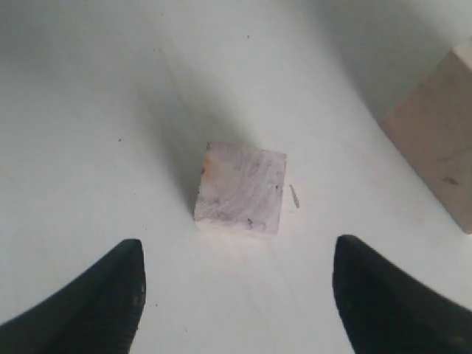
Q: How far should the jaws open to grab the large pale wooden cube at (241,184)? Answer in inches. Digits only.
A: 1.5
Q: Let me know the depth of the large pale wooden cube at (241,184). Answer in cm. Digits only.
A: 16.5
